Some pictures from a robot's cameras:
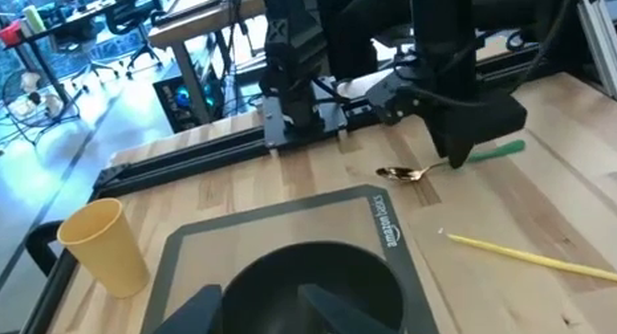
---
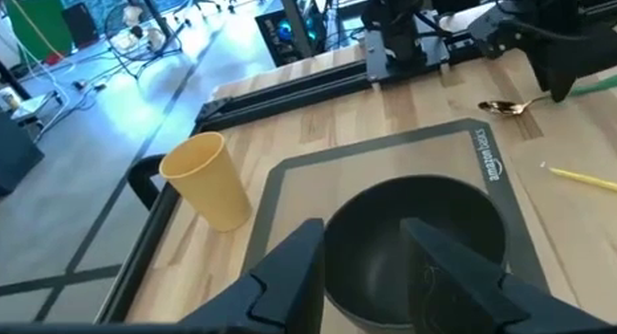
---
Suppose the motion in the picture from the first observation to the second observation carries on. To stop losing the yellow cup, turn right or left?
right
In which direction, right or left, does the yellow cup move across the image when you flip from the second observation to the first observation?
left
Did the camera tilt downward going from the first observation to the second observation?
yes
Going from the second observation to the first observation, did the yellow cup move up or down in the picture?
down
